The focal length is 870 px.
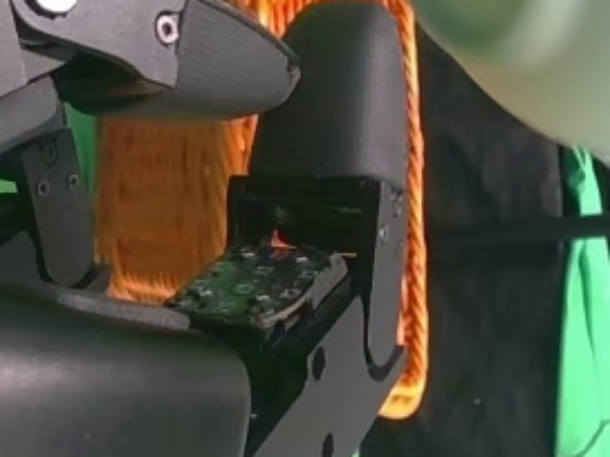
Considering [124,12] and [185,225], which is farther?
[185,225]

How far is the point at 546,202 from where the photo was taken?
3.013 feet

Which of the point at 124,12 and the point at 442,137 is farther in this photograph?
the point at 442,137

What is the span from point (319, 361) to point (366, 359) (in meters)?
0.02

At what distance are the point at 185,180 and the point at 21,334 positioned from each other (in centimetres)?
22.5

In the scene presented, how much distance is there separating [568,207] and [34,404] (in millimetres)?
907

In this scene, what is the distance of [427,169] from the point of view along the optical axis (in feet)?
3.26

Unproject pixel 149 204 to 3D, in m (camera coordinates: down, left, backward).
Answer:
(-0.009, 0.058, -0.323)

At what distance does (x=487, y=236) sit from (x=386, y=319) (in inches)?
29.67

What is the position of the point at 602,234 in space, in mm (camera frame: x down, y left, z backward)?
(4, -288, -865)

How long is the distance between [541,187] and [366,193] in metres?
0.79

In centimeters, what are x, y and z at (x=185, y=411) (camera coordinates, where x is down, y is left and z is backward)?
(2.0, 1.4, -9.9)

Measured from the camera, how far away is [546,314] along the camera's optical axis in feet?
2.92

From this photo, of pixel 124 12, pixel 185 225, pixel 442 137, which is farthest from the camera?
pixel 442 137

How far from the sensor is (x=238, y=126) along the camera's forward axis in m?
0.29

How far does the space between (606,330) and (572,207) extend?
148 mm

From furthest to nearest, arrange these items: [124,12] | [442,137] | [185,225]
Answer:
[442,137] → [185,225] → [124,12]

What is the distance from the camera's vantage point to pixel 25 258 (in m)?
0.15

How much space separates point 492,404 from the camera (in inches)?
34.98

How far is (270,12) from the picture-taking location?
1.641ft

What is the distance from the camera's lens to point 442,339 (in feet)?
3.05

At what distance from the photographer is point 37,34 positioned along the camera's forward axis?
0.11 metres
